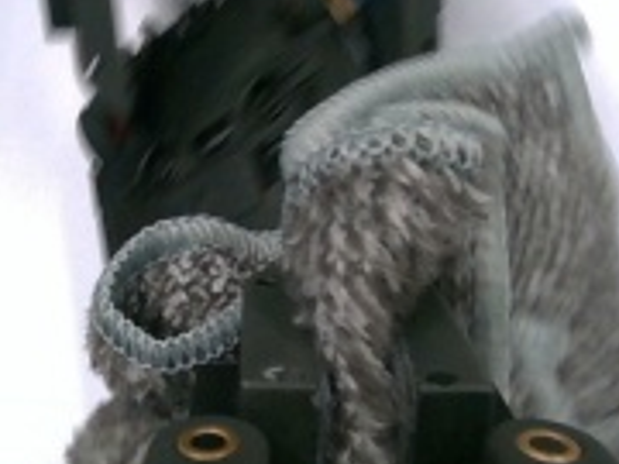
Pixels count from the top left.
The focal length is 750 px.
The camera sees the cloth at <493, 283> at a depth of 0.10 metres.
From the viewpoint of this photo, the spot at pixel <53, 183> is 0.20 metres away.
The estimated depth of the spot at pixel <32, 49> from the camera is 0.23 metres.
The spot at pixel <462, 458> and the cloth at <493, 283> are 0.03 metres apart.
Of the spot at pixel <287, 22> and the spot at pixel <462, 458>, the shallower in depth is the spot at pixel <462, 458>.
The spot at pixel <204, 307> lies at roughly 0.09 metres from the camera.
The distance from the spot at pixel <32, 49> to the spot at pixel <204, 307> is 0.17 metres.
